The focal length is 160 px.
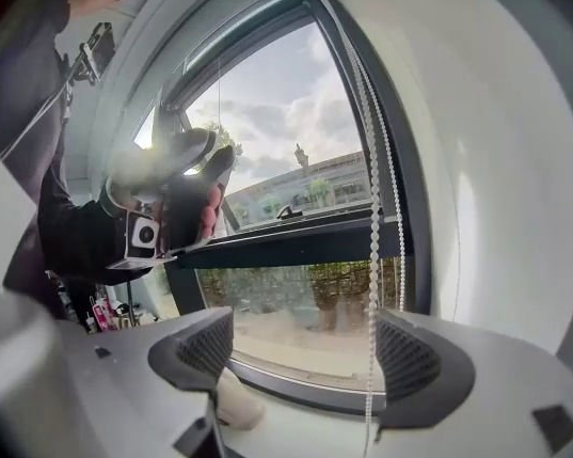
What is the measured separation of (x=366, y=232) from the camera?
292 mm

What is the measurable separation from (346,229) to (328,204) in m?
0.390

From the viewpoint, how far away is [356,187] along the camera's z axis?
0.598 m

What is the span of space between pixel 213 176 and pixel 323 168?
0.554m

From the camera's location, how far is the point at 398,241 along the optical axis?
0.268 meters

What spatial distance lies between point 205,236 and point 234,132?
0.715 m

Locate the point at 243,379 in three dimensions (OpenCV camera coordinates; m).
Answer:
(-0.247, 0.805, 0.667)

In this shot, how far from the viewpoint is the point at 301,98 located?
0.525 m

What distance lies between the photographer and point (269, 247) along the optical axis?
41.0 cm

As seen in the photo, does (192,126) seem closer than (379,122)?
No

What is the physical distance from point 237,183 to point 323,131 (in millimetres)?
490

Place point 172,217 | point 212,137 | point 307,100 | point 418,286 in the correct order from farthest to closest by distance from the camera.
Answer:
point 307,100
point 418,286
point 172,217
point 212,137

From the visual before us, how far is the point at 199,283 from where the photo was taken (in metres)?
0.738

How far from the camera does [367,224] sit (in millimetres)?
287

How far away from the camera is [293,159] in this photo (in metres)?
0.653

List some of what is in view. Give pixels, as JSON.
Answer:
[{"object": "smooth white wall", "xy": [505, 177]}, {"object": "bead chain", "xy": [373, 231]}]

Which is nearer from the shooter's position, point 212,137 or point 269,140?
point 212,137

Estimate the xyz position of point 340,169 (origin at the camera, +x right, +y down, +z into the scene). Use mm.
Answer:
(213, -239, 597)
